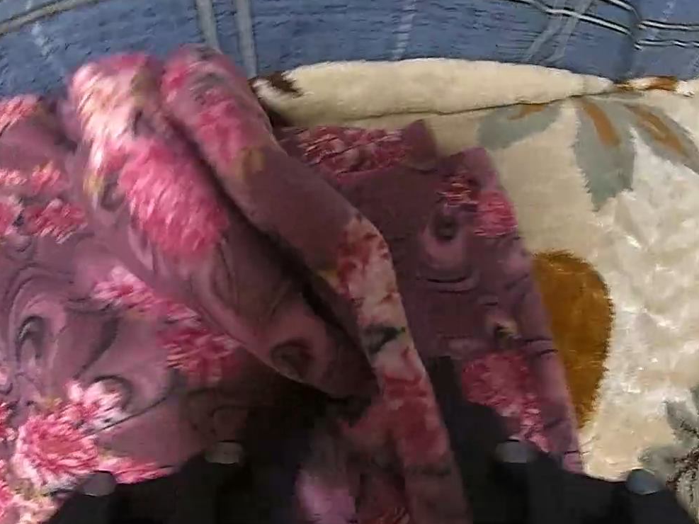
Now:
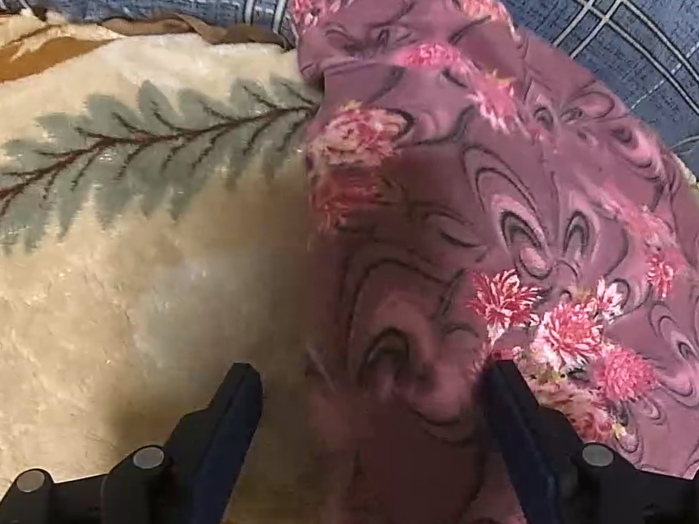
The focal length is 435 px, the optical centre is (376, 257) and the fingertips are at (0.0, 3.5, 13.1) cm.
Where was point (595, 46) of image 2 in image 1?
[261, 5]
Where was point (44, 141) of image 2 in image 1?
out of view
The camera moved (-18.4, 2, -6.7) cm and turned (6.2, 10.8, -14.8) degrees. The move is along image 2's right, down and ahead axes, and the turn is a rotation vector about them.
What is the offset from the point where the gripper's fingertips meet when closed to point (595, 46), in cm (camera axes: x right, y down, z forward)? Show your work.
In image 1: (261, 5)
Lens distortion: too large to triangulate
Depth: about 21.3 cm
Right of the camera: about 13.1 cm
Down from the camera: about -12.6 cm
Offset = (right, down, depth) - fingertips = (13.1, -12.6, 21.3) - (0.0, 3.5, 13.1) = (13.1, -16.1, 8.2) cm
Is that point where the fingertips would close? no
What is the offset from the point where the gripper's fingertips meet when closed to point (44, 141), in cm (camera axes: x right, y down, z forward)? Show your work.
In image 1: out of view, so can't triangulate
Depth: about 11.9 cm
Right of the camera: about -12.0 cm
Down from the camera: about -4.2 cm
Offset = (right, down, depth) - fingertips = (-12.0, -4.2, 11.9) - (0.0, 3.5, 13.1) = (-12.0, -7.7, -1.2) cm
Is that point where the fingertips would close? no
